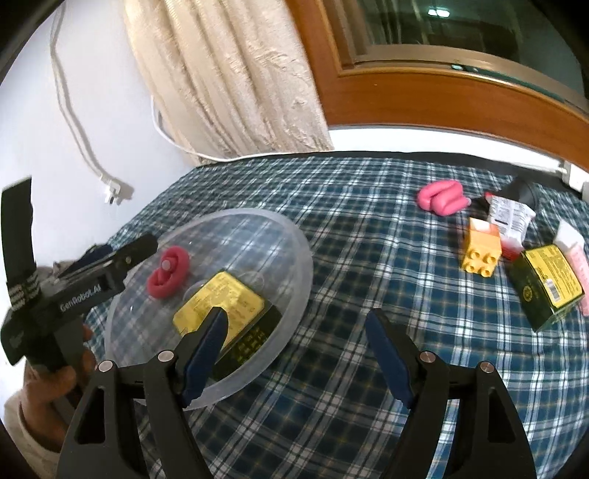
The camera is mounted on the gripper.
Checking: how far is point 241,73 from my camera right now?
13.7 in
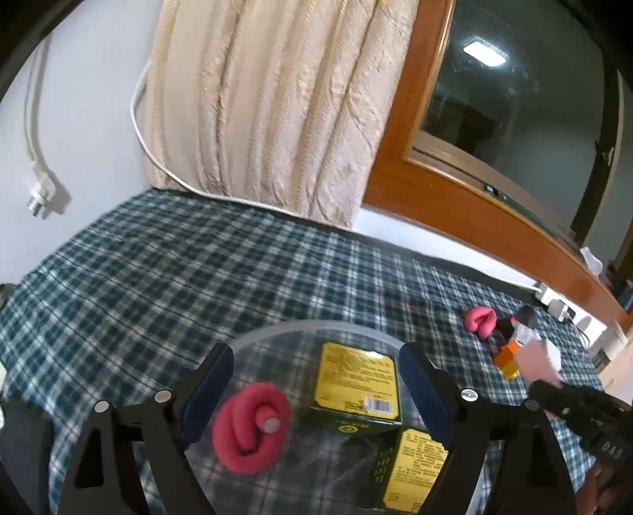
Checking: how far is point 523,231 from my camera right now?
14.1 in
